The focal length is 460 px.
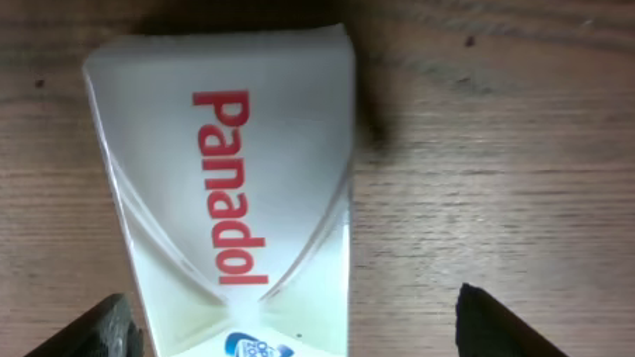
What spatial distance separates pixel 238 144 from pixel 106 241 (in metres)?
0.067

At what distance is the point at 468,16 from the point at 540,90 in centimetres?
2.6

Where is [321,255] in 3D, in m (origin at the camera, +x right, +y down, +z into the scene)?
(0.001, 0.016, 0.100)

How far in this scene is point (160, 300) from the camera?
104mm

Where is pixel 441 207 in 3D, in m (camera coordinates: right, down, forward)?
(0.033, 0.008, 0.128)

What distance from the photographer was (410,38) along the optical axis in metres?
0.105

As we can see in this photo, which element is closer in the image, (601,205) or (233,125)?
(233,125)

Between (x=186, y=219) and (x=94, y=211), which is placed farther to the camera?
(x=94, y=211)

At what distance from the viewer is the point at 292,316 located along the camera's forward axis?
10.9 centimetres

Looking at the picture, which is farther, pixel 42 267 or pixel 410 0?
pixel 42 267

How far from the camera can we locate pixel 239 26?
10.1 cm

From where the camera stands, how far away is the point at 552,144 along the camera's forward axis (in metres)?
0.120

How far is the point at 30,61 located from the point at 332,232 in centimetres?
8.2

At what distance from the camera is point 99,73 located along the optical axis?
79 mm

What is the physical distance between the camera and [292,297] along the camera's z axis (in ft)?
0.348

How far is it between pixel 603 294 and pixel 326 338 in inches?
3.50

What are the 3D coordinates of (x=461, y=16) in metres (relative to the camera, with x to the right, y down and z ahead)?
(0.032, -0.036, 0.103)

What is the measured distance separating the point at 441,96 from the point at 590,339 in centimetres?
10.0

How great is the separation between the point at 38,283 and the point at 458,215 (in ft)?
0.417

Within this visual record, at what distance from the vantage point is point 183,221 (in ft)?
0.308

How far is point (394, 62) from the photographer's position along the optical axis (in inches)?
4.23
